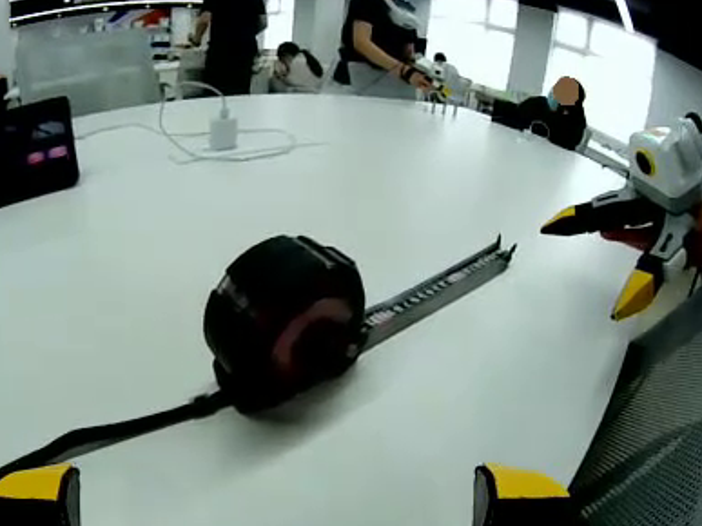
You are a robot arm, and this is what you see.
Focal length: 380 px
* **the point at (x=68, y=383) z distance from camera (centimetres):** 18
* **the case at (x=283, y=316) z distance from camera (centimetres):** 16
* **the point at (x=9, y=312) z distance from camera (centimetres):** 21
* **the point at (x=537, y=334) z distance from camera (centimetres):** 30
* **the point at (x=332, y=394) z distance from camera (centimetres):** 22
